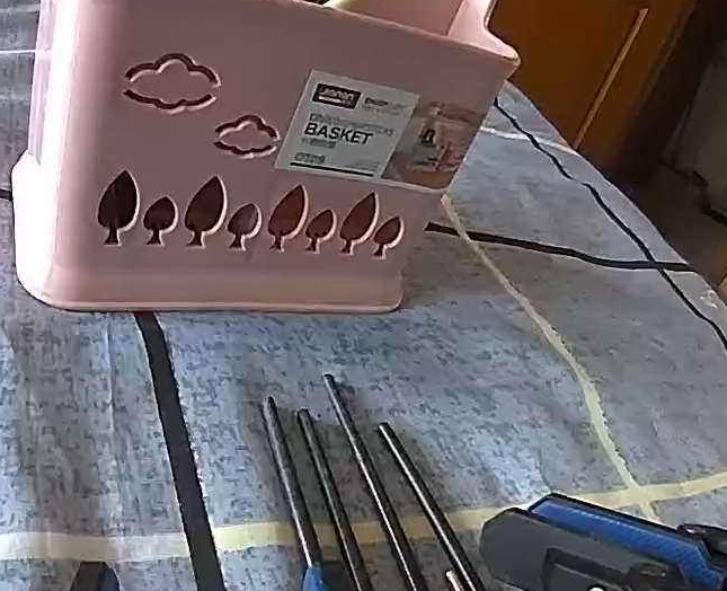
What's the range from the camera to pixel (313, 231)? Maybe 24.1 cm.
quick check: pixel (699, 59) or pixel (220, 552) closer to cam? Pixel (220, 552) is in front.
What is the distance between the camera and pixel (408, 487)? Approximately 20.4 cm.
Pixel (88, 146): less than 11 cm from camera? Yes or no? no
What depth does the camera see pixel (564, 125) at? Roughly 180.8 cm.
